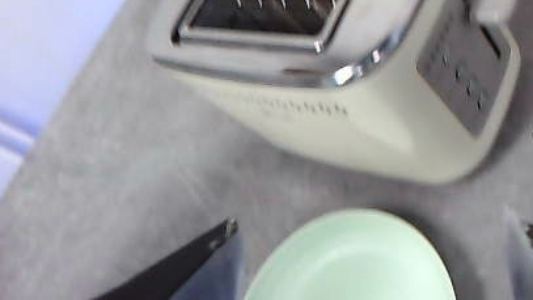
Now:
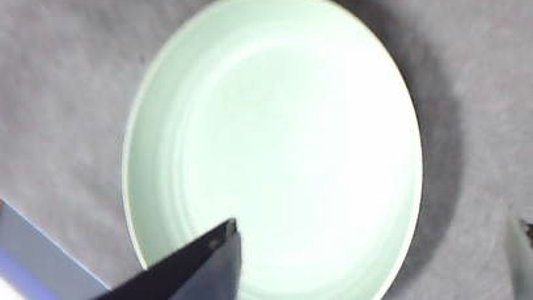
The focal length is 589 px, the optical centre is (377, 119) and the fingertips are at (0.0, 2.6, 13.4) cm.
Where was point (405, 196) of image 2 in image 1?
out of view
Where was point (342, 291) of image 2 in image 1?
out of view
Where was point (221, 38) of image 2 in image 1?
[312, 249]
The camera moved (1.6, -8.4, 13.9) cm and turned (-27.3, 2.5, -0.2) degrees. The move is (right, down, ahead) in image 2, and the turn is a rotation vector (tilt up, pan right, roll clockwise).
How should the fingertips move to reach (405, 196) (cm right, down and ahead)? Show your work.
Match in image 1: out of view, so can't triangulate
Estimated depth ≈ 29.7 cm
Right of the camera = (x - centre x) × depth / focal length = (405 - 377) × 29.7 / 589 = 1.4 cm
Down from the camera = (y - centre y) × depth / focal length = (196 - 119) × 29.7 / 589 = 3.9 cm
From the fingertips = (right, down, depth) - fingertips = (1.4, 3.9, 29.7) - (0.0, 2.6, 13.4) = (1.4, 1.3, 16.3) cm
Between the fingers? no
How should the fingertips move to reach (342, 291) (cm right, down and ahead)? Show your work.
Match in image 1: out of view, so can't triangulate
Estimated depth ≈ 31.6 cm
Right of the camera = (x - centre x) × depth / focal length = (342 - 377) × 31.6 / 589 = -1.9 cm
Down from the camera = (y - centre y) × depth / focal length = (291 - 119) × 31.6 / 589 = 9.2 cm
From the fingertips = (right, down, depth) - fingertips = (-1.9, 9.2, 31.6) - (0.0, 2.6, 13.4) = (-1.9, 6.6, 18.2) cm
Between the fingers? no
